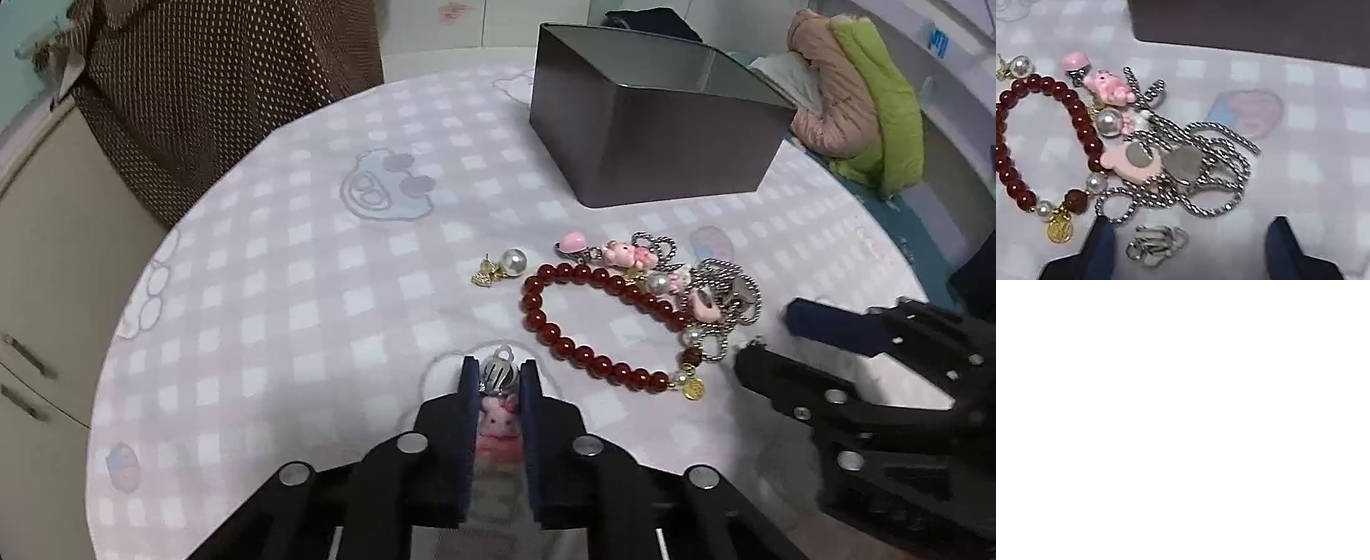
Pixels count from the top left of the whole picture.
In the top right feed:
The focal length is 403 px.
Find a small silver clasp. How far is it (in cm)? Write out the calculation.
Location: (1155, 245)
Opposite edges: (1127, 246), (1184, 246)
Apparent size = 1184 − 1127 = 57 px
True size ≈ 1.9 cm
Distance = focal length × true size / apparent size = 403 × 1.9 / 57 = 13.4 cm
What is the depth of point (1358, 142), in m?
0.149
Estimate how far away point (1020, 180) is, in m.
0.147
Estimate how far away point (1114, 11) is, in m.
0.212
